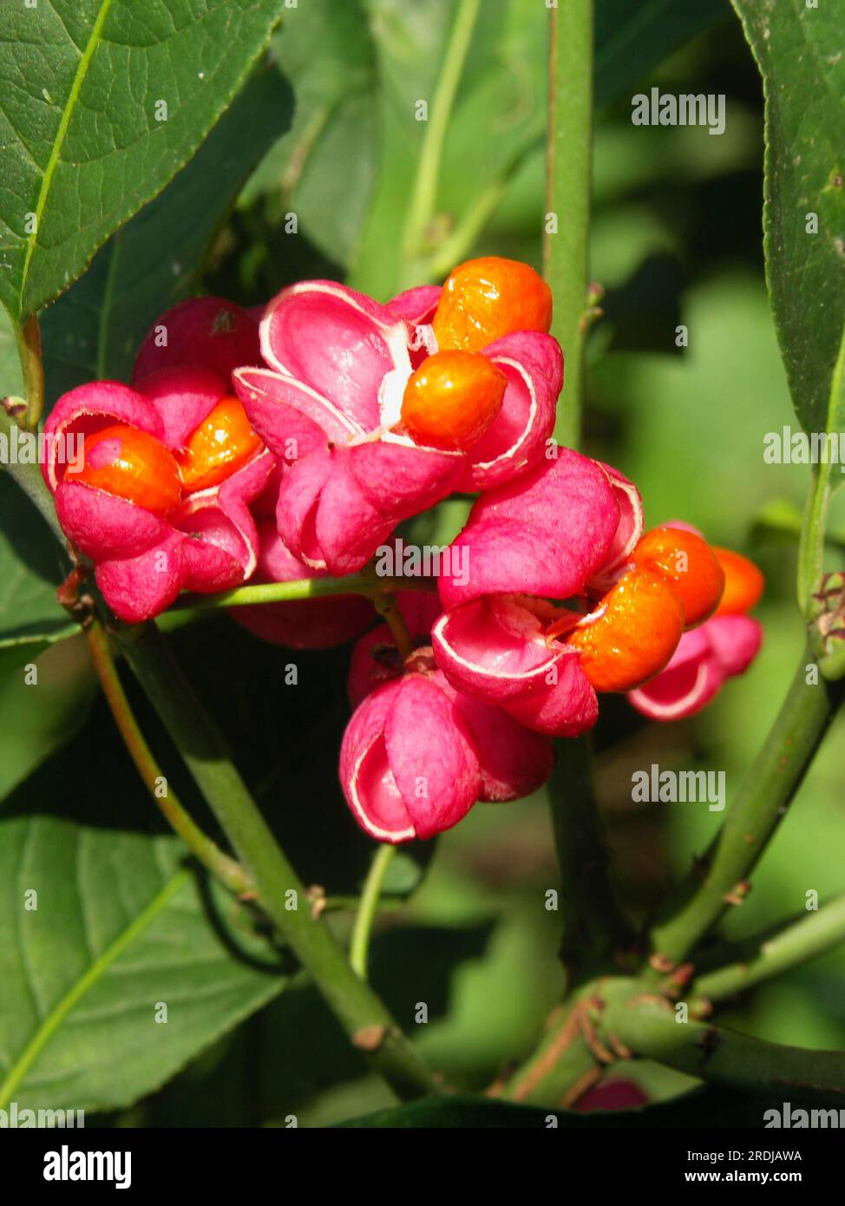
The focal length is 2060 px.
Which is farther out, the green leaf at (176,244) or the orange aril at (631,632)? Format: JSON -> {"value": "green leaf"}
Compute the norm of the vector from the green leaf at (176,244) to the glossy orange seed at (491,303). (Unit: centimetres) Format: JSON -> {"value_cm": 3.7}
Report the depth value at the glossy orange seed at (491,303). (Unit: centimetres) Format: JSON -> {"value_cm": 11.4}
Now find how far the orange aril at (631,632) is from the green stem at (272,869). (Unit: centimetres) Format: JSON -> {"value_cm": 3.1}
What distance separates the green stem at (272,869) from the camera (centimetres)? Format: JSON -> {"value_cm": 13.0}
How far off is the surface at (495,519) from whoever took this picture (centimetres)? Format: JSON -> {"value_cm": 11.4}
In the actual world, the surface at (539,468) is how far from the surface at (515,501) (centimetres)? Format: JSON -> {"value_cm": 0.2}
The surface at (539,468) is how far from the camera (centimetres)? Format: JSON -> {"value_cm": 11.4}
